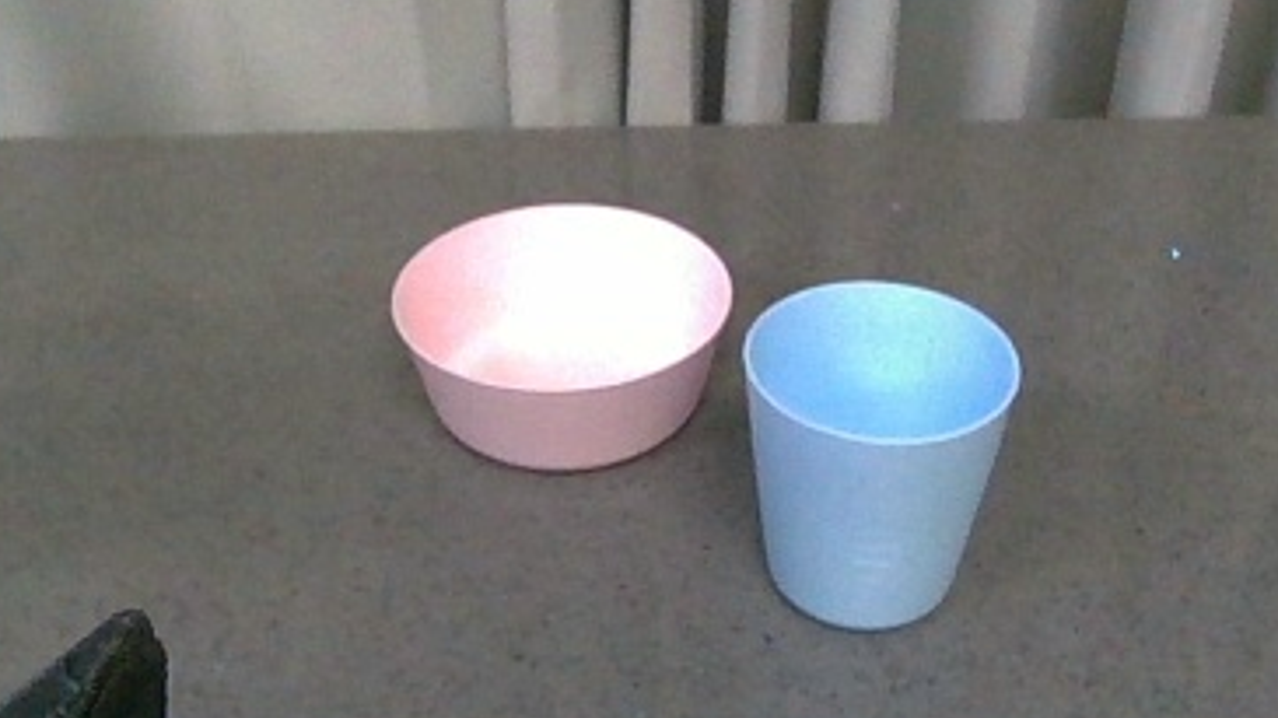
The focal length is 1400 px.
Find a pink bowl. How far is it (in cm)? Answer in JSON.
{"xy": [561, 323], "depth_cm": 55.3}
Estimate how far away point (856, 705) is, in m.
0.40
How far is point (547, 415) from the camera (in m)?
0.47
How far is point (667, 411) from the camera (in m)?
0.48
